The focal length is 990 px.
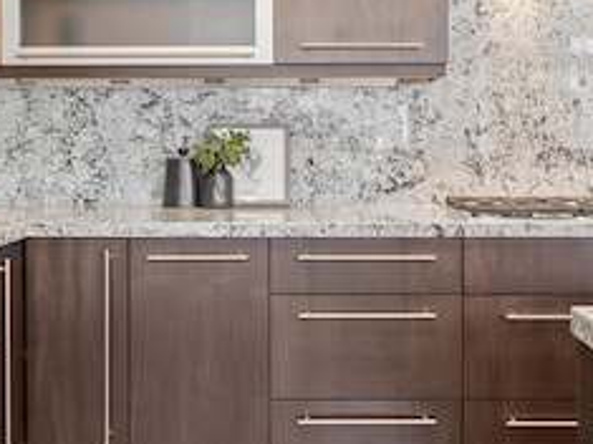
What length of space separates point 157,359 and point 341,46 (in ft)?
3.35

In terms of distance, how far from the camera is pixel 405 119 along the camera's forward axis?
320cm

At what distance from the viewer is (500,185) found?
3225 millimetres

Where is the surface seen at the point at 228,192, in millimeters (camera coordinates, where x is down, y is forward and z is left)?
(-93, 3070, 212)

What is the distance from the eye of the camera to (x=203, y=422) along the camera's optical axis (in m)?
2.65

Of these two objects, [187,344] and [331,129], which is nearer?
[187,344]

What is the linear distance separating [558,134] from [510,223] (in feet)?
2.42

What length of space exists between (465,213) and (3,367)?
1308 millimetres

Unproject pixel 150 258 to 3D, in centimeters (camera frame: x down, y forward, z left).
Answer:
(9, 263, 39)

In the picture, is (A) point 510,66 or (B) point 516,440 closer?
(B) point 516,440

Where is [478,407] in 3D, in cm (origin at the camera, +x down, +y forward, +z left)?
(49, 266, -48)

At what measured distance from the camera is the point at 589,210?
2.79 m

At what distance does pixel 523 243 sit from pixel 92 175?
1.40 metres

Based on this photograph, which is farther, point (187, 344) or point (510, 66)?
point (510, 66)

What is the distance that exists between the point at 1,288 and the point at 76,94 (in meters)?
0.92

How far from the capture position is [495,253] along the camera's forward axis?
263cm

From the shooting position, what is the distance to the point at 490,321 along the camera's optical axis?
2639 mm

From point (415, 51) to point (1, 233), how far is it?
1258 mm

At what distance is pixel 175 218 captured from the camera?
2.77m

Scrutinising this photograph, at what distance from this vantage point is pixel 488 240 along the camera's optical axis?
2627 millimetres

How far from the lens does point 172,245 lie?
8.63 ft
